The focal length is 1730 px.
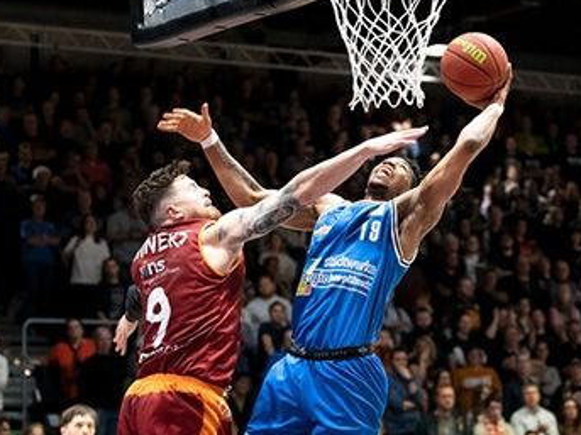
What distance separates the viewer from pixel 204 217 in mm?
7236

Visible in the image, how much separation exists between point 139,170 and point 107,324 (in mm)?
2733

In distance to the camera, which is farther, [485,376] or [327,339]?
[485,376]

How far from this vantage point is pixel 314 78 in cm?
2352

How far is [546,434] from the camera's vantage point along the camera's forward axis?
16.5 metres

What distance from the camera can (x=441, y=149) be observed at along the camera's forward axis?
22.1m

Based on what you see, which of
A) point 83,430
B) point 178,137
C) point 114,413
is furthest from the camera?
point 178,137

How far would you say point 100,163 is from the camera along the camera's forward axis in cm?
1890

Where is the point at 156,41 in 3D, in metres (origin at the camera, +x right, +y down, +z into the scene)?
(-0.76, -1.00, 9.86)

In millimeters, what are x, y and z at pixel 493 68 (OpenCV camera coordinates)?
(856, -628, 7275)

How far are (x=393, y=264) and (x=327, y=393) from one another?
0.62m

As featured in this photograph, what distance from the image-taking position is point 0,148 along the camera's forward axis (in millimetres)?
18797

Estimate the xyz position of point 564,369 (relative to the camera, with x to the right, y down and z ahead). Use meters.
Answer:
(2.98, 1.65, 18.64)

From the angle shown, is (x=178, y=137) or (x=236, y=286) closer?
(x=236, y=286)

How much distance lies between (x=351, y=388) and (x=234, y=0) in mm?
3075

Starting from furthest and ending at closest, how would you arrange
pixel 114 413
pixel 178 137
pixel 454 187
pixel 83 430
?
pixel 178 137 → pixel 114 413 → pixel 83 430 → pixel 454 187

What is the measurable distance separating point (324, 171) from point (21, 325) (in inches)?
466

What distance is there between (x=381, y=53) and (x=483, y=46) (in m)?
3.56

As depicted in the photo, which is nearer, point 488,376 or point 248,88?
point 488,376

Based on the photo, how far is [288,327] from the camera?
54.9 ft

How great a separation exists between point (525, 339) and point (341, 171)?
12546 millimetres

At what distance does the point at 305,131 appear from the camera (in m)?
20.8

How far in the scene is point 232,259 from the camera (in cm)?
700
